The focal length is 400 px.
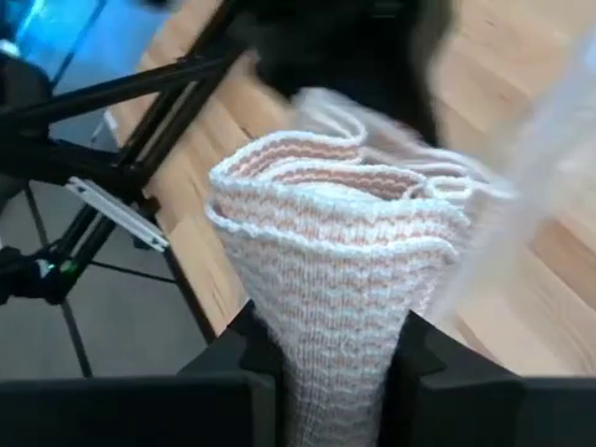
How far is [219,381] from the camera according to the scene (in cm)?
3.5

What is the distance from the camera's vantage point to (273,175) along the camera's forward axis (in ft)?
0.291

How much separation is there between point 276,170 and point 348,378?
4.5 centimetres

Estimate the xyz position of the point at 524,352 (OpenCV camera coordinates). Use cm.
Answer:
(17.6, 10.0, 31.7)

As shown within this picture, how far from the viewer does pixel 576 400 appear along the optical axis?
36 millimetres

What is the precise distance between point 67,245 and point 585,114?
2.300 feet

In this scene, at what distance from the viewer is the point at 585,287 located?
0.303 meters

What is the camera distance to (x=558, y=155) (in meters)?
0.323

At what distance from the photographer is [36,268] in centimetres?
63.0

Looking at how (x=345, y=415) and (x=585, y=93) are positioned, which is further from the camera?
(x=585, y=93)

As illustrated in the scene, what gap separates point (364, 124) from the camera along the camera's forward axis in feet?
0.361

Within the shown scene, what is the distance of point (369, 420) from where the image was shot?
75mm

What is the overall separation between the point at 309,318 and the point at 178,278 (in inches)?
19.42

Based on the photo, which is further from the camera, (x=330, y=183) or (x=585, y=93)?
(x=585, y=93)

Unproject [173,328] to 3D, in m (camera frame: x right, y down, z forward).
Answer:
(-0.509, 0.427, 1.609)

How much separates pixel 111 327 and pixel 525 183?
1906 mm

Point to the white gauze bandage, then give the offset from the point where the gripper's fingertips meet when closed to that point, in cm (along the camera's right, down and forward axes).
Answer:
(340, 267), offset (0.1, -1.2, -4.2)
